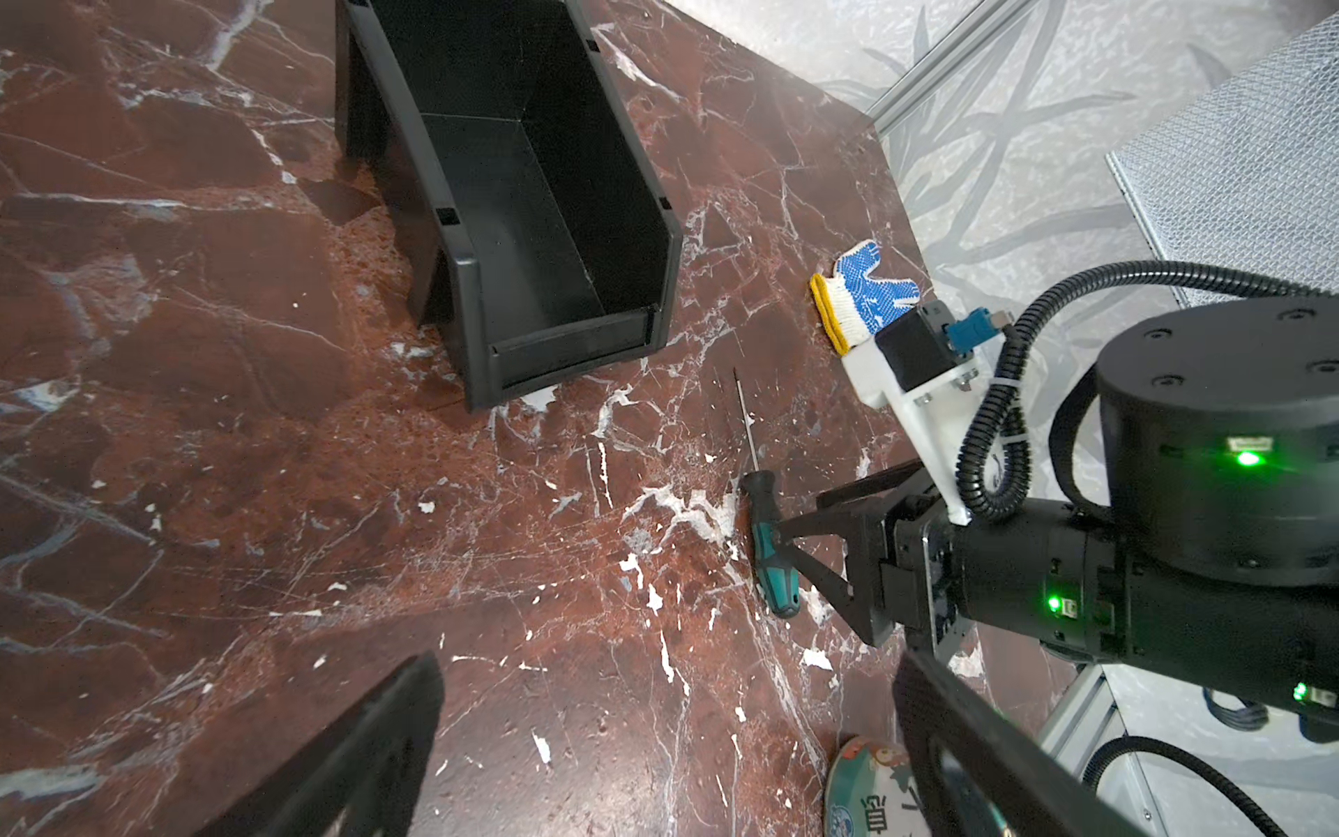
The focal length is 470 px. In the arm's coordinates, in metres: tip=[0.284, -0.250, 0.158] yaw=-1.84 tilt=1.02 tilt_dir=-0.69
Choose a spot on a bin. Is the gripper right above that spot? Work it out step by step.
Bin: at (481, 111)
Where the gripper would land: (474, 663)
Gap right in the image ≈ -0.044 m
Gap up in the image ≈ 0.284 m
Image right, in the arm's axes = (cos(yaw), sin(yaw)) = (cos(-1.84), sin(-1.84)) = (-0.266, -0.964)
Image up, in the arm's axes = (-sin(yaw), cos(yaw)) = (0.964, -0.266)
Move = gap right × image right + gap up × image up = -0.044 × (-0.266, -0.964) + 0.284 × (0.964, -0.266) = (0.285, -0.033) m
Target = tip + move = (0.284, -0.250) + (0.285, -0.033) = (0.569, -0.283) m
Distance to move = √(0.285² + (-0.033)²) = 0.287 m
Lined up (within 0.02 m)? 0.287 ≥ 0.02, so no
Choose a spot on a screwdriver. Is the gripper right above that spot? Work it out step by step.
Screwdriver: at (778, 577)
Where the gripper would land: (474, 663)
Gap right in the image ≈ 0.167 m
Gap up in the image ≈ 0.041 m
Image right, in the arm's axes = (cos(yaw), sin(yaw)) = (cos(-1.84), sin(-1.84)) = (-0.266, -0.964)
Image up, in the arm's axes = (-sin(yaw), cos(yaw)) = (0.964, -0.266)
Move = gap right × image right + gap up × image up = 0.167 × (-0.266, -0.964) + 0.041 × (0.964, -0.266) = (-0.005, -0.172) m
Target = tip + move = (0.284, -0.250) + (-0.005, -0.172) = (0.279, -0.422) m
Distance to move = √((-0.005)² + (-0.172)²) = 0.172 m
Lined up (within 0.02 m)? 0.172 ≥ 0.02, so no
